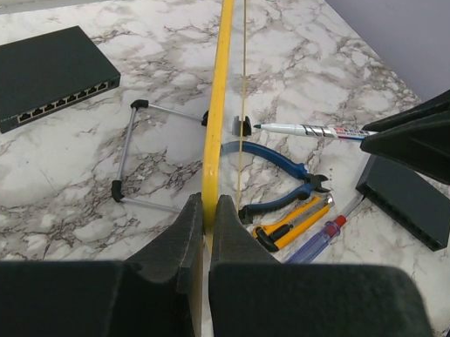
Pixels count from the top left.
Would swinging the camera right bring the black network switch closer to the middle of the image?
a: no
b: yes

a: no

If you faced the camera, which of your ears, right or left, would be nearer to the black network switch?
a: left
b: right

b: right

